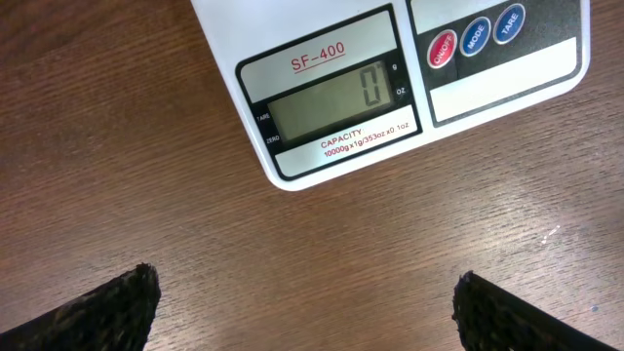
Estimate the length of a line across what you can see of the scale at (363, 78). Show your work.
Physical span ≈ 14.6 cm
Edges: (231, 95), (558, 95)
Span in pixels = 558 - 231 = 327 px
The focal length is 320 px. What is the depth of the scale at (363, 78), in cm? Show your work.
Distance = focal length × physical span / span in pixels = 320 × 14.6 / 327 = 14.3 cm
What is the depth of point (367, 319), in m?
0.184
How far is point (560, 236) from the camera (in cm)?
17.4
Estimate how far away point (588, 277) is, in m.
0.180
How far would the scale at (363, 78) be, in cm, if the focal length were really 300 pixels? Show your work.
Distance = focal length × physical span / span in pixels = 300 × 14.6 / 327 = 13.4 cm
